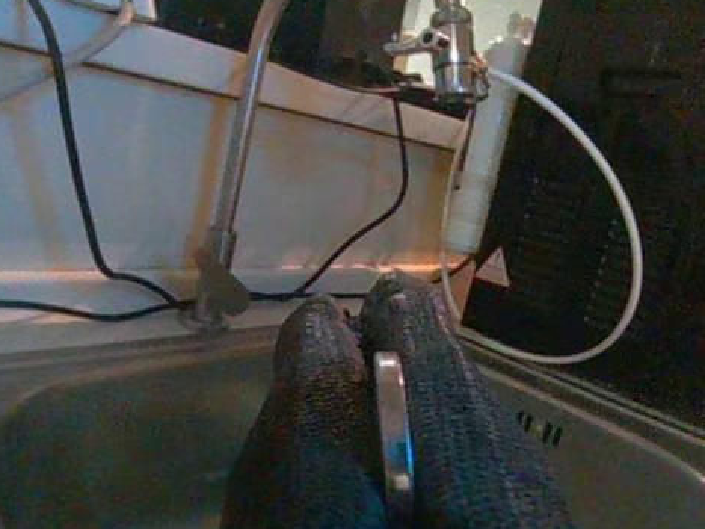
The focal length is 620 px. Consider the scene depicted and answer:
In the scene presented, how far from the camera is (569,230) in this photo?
25.01 inches

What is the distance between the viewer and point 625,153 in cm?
59.6

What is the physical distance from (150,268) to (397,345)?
489 mm

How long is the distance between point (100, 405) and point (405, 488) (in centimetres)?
40.1

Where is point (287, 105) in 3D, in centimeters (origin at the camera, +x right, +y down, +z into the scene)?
(-6.1, -14.5, 56.2)

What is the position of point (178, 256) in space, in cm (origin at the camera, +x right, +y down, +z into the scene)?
(-16.0, -0.6, 54.9)

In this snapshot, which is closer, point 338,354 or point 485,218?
point 338,354

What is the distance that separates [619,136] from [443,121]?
0.23 m

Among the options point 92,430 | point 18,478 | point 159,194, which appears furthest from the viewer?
point 159,194

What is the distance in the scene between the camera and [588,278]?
2.056ft

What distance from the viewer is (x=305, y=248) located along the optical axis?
685 millimetres

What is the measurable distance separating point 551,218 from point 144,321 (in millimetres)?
419

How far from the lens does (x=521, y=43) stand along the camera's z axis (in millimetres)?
670

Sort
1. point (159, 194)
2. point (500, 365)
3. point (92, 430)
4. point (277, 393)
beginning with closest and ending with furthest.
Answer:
point (277, 393) → point (92, 430) → point (159, 194) → point (500, 365)

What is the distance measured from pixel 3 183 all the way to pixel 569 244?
0.52 metres

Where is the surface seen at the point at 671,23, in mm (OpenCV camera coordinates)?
(284, -215, 567)

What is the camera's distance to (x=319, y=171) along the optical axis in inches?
26.06

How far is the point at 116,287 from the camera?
49.8 centimetres

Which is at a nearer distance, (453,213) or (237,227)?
(237,227)

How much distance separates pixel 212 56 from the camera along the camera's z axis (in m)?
0.48

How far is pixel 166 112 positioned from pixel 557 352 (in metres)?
0.46

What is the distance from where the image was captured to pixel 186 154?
521 mm

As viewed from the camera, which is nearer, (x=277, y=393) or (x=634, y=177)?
(x=277, y=393)
